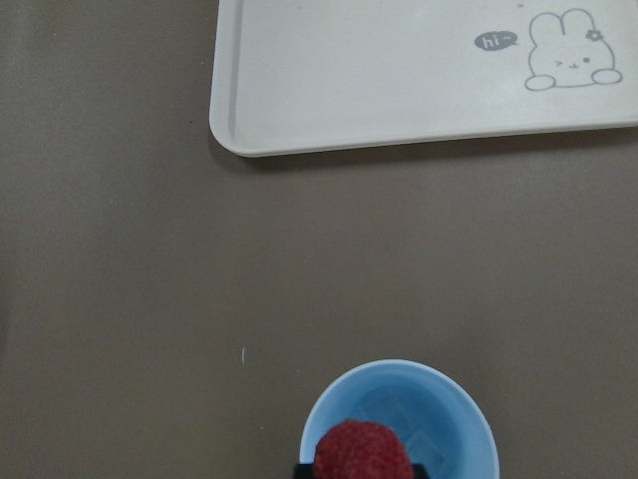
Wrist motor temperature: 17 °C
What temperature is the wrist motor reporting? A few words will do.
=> 17 °C
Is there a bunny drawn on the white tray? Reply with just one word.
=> Yes
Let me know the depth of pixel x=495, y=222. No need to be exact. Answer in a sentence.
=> Along the camera's viewing axis, pixel x=495, y=222 is 0.29 m out.
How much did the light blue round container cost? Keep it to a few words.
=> Can't tell from the photo.
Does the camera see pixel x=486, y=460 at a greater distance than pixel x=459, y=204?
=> no
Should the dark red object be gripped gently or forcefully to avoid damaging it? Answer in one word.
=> Gently
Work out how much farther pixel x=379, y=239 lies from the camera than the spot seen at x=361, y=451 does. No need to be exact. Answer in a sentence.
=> The additional distance from the camera to pixel x=379, y=239, beyond the spot seen at x=361, y=451, is 0.16 m.
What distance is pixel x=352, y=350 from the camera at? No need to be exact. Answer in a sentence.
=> Pixel x=352, y=350 appears at a camera distance of 0.28 m.
